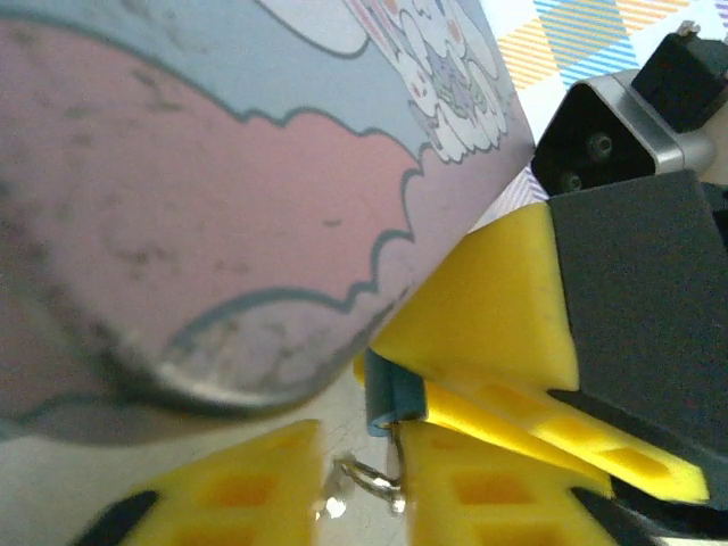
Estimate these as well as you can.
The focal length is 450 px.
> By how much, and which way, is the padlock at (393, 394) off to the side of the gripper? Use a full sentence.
Measured sideways from the fingers, the position of the padlock at (393, 394) is 0.6cm to the right.
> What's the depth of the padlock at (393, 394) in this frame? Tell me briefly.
The padlock at (393, 394) is at a depth of 8.9cm.
